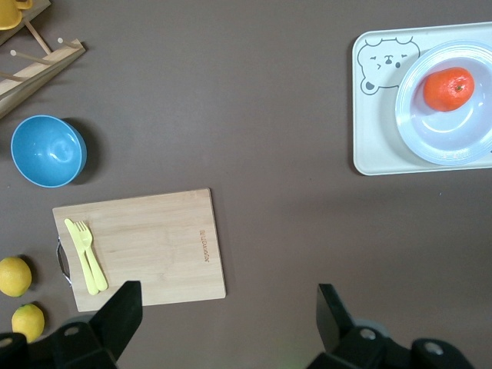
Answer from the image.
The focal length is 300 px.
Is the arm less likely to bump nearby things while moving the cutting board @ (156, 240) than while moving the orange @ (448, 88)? no
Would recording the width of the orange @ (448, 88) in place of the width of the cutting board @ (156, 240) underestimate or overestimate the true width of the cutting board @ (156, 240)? underestimate
